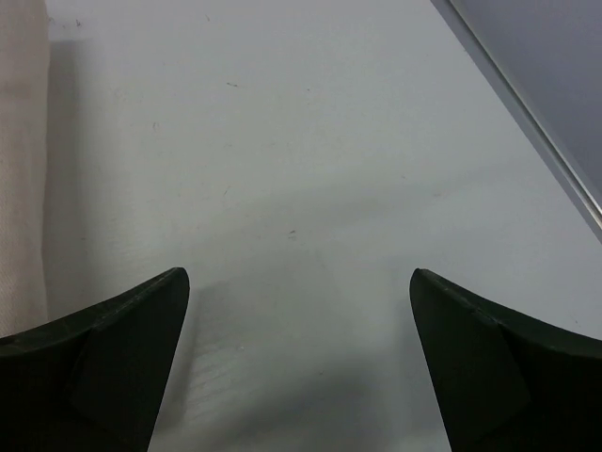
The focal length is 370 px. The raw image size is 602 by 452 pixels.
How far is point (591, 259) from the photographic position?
0.218m

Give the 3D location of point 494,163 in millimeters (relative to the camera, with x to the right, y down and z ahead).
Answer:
(126, -40, 237)

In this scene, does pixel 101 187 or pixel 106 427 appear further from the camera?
pixel 101 187

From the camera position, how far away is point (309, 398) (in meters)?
0.158

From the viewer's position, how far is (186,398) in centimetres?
14.9

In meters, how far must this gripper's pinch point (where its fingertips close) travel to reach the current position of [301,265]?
0.035

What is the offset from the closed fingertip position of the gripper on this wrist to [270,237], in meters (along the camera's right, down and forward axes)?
(-0.011, -0.012, 0.038)

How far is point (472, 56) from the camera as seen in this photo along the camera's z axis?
0.296 metres

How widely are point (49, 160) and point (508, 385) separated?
0.210 m

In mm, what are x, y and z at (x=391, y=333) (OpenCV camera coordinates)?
(44, 52, 177)

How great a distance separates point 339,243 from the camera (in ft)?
0.633

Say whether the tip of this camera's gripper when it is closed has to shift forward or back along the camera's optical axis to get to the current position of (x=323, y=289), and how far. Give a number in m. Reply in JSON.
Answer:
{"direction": "forward", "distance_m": 0.031}

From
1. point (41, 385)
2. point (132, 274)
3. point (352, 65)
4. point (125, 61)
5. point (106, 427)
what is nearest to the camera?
point (41, 385)

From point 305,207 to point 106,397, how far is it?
13.1 cm

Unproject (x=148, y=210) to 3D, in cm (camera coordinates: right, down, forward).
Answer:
(-7.4, -0.7, 18.1)

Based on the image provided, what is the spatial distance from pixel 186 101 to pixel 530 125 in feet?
0.802

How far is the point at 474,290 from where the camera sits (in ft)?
0.640

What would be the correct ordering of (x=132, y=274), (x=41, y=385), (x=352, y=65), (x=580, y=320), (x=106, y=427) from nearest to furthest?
(x=41, y=385), (x=106, y=427), (x=132, y=274), (x=580, y=320), (x=352, y=65)

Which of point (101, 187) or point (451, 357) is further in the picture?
point (101, 187)

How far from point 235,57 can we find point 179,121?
63mm

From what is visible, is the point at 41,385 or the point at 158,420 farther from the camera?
the point at 158,420

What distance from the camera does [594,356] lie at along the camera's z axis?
56mm

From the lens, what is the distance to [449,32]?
290mm

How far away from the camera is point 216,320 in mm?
165

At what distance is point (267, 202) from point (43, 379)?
5.42 inches

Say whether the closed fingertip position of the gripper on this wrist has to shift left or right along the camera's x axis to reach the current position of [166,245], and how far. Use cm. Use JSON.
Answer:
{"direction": "left", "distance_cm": 6.0}

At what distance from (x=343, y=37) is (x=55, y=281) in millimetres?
237
